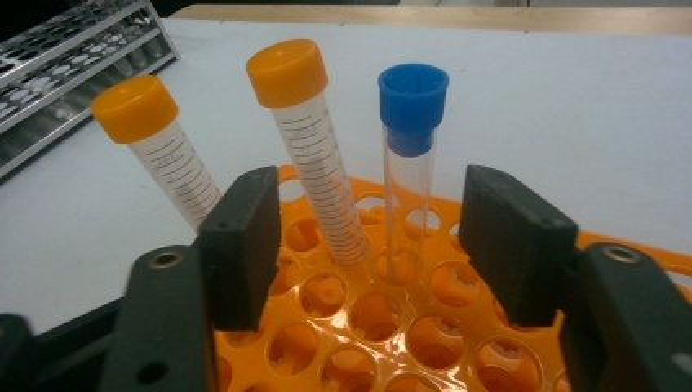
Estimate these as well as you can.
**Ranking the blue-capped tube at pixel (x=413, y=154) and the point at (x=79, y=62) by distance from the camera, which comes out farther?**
the point at (x=79, y=62)

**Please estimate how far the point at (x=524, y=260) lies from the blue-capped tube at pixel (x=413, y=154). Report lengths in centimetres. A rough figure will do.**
4cm

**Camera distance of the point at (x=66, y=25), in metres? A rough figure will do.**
0.38m

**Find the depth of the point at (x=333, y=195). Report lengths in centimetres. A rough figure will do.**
12cm

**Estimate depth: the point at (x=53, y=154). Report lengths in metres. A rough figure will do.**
0.34m

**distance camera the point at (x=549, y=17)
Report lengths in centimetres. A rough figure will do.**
38cm

